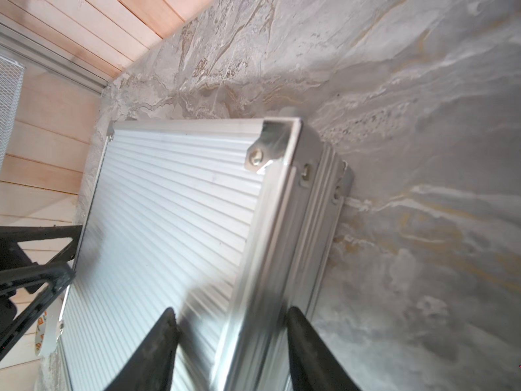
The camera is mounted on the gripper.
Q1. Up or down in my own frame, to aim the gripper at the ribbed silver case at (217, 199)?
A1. Shift up.

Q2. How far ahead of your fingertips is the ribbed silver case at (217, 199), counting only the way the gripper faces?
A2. It's 0.8 in.

